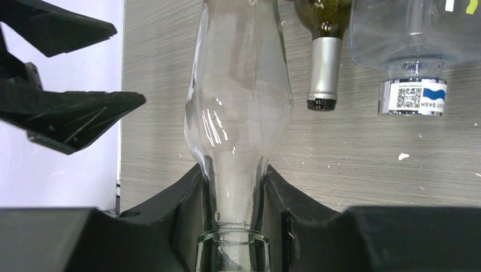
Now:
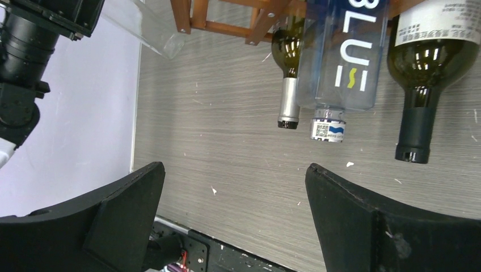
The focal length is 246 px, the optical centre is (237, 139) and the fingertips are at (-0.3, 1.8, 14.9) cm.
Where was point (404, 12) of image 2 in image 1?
out of view
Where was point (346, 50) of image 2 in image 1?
out of view
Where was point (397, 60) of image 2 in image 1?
out of view
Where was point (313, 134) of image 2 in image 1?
[392, 105]
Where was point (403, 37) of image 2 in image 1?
out of view
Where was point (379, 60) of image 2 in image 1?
out of view
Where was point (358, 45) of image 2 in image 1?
out of view
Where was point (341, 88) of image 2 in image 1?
[455, 15]
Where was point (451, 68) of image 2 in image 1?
out of view
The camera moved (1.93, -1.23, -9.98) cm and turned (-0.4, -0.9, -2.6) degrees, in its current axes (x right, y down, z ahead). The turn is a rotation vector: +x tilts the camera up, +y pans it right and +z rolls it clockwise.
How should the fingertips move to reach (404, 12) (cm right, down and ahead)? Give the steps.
Match in image 1: out of view, so can't triangulate
Estimated depth: about 23.7 cm
Right of the camera: about 16.4 cm
Down from the camera: about -12.4 cm
Offset = (right, down, depth) - fingertips = (16.4, -12.4, 23.7) - (-0.3, 1.8, 14.9) = (16.7, -14.2, 8.8) cm
Between the fingers? no
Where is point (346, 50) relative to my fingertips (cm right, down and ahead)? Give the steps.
Match in image 1: out of view, so can't triangulate
Estimated depth: about 21.5 cm
Right of the camera: about 9.7 cm
Down from the camera: about -7.9 cm
Offset = (right, down, depth) - fingertips = (9.7, -7.9, 21.5) - (-0.3, 1.8, 14.9) = (10.0, -9.7, 6.6) cm
Between the fingers? no
